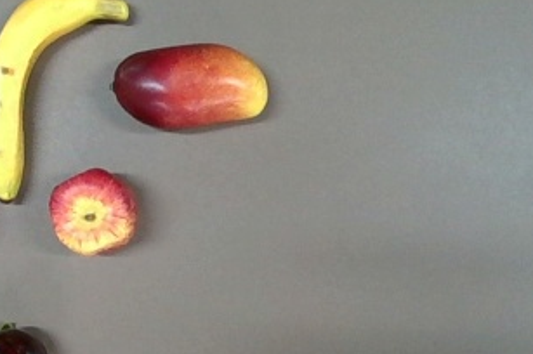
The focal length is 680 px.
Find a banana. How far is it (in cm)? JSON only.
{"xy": [59, 9], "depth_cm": 53.7}
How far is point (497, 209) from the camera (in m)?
0.573
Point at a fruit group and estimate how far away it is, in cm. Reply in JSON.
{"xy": [198, 84], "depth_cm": 52.0}
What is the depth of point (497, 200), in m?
0.572
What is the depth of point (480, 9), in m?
0.554
